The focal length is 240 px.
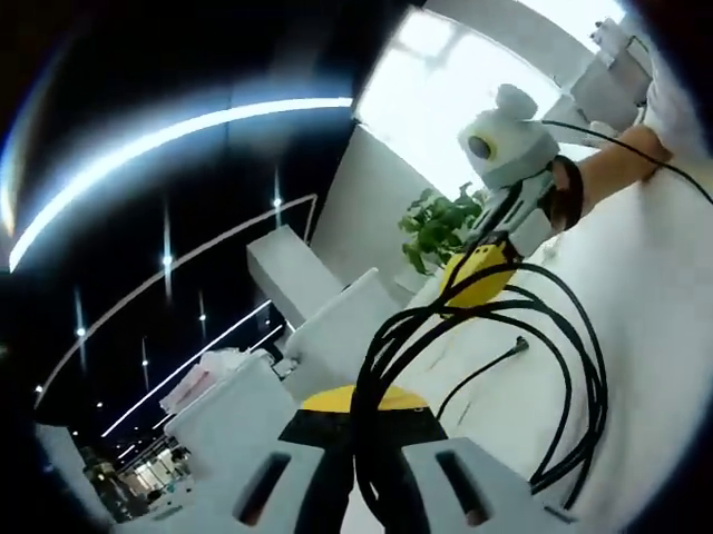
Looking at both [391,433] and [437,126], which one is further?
[437,126]

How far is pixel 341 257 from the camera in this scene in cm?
429.6

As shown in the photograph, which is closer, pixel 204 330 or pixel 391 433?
pixel 391 433

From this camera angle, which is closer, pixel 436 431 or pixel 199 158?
pixel 436 431

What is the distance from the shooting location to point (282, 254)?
3087 millimetres

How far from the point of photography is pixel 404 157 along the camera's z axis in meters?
2.568

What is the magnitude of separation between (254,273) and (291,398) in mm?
3107

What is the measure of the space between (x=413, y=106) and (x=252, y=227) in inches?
107.73

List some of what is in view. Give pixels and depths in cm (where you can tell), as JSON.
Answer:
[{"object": "white worktop", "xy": [657, 323]}, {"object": "small plug", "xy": [519, 346], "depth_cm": 21.7}, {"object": "black data cable", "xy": [524, 367]}]

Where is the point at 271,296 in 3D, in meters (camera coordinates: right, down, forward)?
(-1.383, 0.374, 3.274)

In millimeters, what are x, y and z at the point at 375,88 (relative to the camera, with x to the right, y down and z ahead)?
(136, -2243, 2243)

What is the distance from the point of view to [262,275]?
3.070 metres

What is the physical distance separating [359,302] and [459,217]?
0.472 m

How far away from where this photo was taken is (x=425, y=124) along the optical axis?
2.185 m

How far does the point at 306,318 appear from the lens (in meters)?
2.755

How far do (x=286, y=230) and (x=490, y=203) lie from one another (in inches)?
134.81

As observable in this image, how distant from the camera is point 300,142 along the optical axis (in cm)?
254.7

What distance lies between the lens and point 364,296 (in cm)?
77.3
